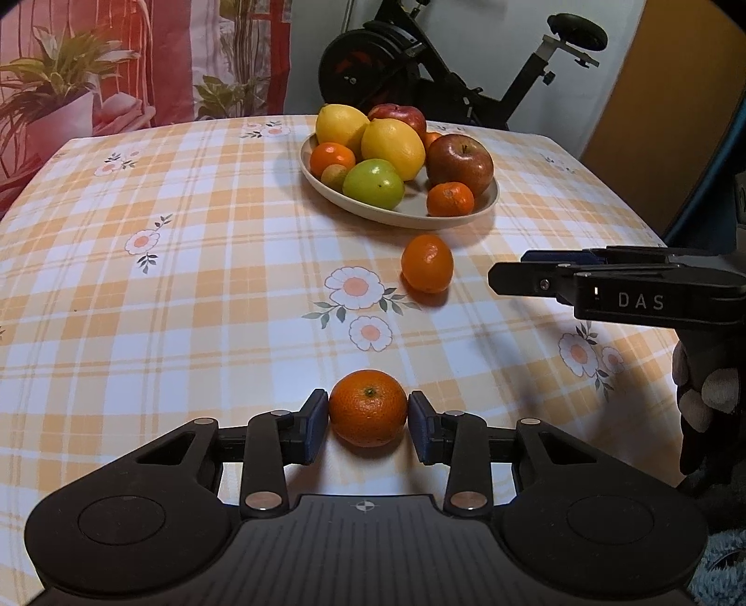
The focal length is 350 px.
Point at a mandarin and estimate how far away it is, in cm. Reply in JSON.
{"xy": [369, 400], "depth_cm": 14.4}
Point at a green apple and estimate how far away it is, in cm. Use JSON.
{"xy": [371, 182], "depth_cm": 25.1}
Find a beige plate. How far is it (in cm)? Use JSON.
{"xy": [413, 217], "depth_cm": 25.1}
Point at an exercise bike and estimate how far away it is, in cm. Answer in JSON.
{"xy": [369, 66], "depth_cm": 110.6}
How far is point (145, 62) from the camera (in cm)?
42.9
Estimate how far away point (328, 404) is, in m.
0.15
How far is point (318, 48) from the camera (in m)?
1.20
